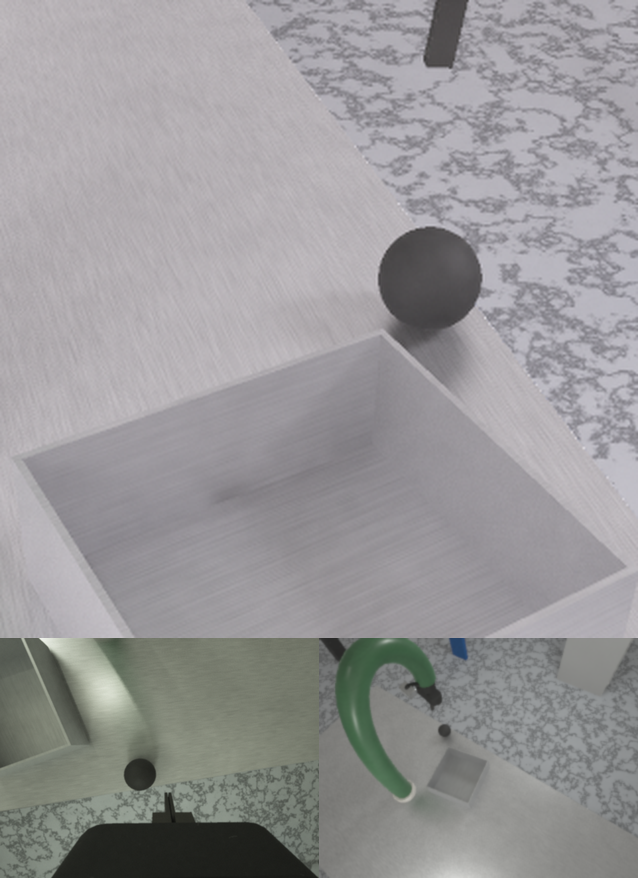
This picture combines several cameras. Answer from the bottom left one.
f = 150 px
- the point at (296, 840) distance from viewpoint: 133.5 centimeters
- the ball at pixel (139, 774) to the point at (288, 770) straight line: 151.1 centimeters
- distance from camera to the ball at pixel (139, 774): 24.2 centimeters
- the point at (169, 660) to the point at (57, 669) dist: 20.0 centimeters
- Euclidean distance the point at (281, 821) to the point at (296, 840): 25.0 centimeters
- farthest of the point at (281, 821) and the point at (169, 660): the point at (281, 821)
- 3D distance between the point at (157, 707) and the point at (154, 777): 13.3 centimeters
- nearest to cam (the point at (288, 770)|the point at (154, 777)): the point at (154, 777)
